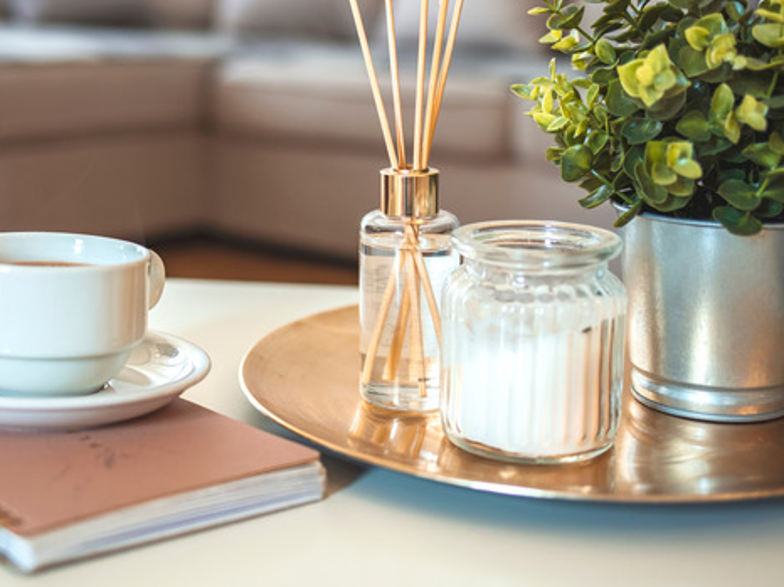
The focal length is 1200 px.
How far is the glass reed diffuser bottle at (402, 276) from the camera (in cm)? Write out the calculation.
Edge pixels: (410, 167), (405, 411)
True size ~ 14.6 cm
Apparent size = sqrt((410 - 405)**2 + (411 - 167)**2) = 244 px
Depth = focal length * true size / apparent size = 1200 * 14.6 / 244 = 71.8 cm
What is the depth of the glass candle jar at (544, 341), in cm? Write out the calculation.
Edge pixels: (532, 219), (532, 463)
True size ~ 12.4 cm
Apparent size = 463 - 219 = 244 px
Depth = focal length * true size / apparent size = 1200 * 12.4 / 244 = 61.0 cm
